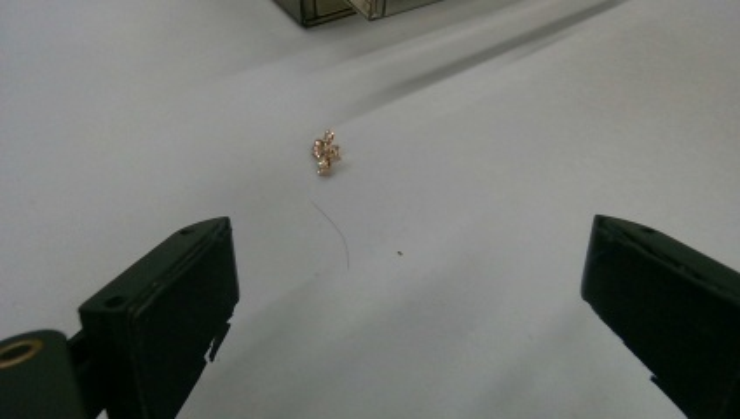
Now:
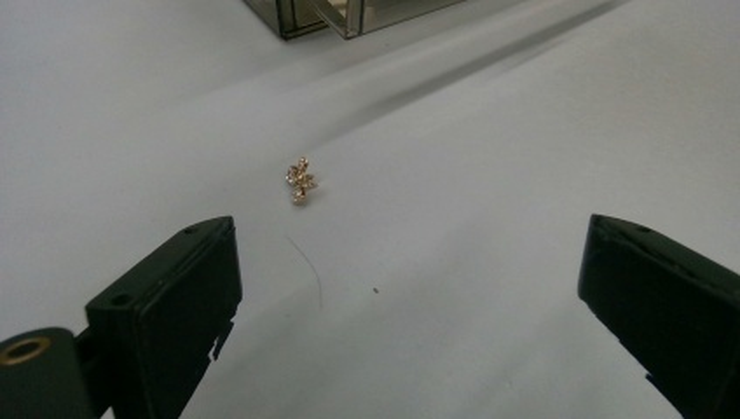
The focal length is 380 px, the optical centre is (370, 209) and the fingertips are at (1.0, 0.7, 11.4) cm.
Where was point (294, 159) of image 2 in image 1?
[319, 132]
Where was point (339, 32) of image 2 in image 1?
[363, 13]
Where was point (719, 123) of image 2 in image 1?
[721, 110]
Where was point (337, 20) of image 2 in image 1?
[362, 2]
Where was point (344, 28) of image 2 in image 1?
[369, 10]
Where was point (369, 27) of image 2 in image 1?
[391, 9]
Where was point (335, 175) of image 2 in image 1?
[358, 150]
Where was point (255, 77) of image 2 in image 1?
[278, 61]
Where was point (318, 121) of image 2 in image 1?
[340, 100]
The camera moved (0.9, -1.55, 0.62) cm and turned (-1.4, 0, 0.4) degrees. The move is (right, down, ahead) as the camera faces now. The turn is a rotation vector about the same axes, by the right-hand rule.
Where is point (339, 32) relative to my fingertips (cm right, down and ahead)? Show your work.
Same point in image 1: (363, 13)
Lens distortion: small
Corrected for the turn = (363, 13) rotated by (1.4, 0, -0.4) degrees = (361, 1)
Shift in y = 1 − 32 = -31 px
Pixels from centre = 1 − 209 = -208 px
Depth = (focal length × move down − pixels from centre × move ahead) ÷ shift = (380 × (-1.55) − (-208) × 0.62) ÷ (-31) = (-589 − (-128.96)) ÷ (-31) = -460.04 ÷ (-31) = 14.8 cm
Right of the camera = (x − centre x) × depth ÷ focal length = (339 − 370) × 14.8 ÷ 380 = -1.2 cm
Down from the camera = (y − centre y) × depth ÷ focal length = (32 − 209) × 14.8 ÷ 380 = -6.9 cm
From the fingertips = (right, down, depth) − fingertips = (-1.2, -6.9, 14.8) − (1.0, 0.7, 11.4) = (-2.2, -7.6, 3.4) cm
Would the fingertips close on that exact spot? no
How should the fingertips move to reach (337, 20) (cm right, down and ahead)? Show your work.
Same point in image 1: (362, 2)
Lens distortion: small
Corrected for the turn = (362, 2) rotated by (1.4, 0, -0.4) degrees = (360, -10)
Shift in y = -10 − 20 = -30 px
Pixels from centre = -10 − 209 = -219 px
Depth = (focal length × move down − pixels from centre × move ahead) ÷ shift = (380 × (-1.55) − (-219) × 0.62) ÷ (-30) = (-589 − (-135.78)) ÷ (-30) = -453.22 ÷ (-30) = 15.1 cm
Right of the camera = (x − centre x) × depth ÷ focal length = (337 − 370) × 15.1 ÷ 380 = -1.3 cm
Down from the camera = (y − centre y) × depth ÷ focal length = (20 − 209) × 15.1 ÷ 380 = -7.5 cm
From the fingertips = (right, down, depth) − fingertips = (-1.3, -7.5, 15.1) − (1.0, 0.7, 11.4) = (-2.3, -8.2, 3.7) cm
Would the fingertips close on that exact spot? no
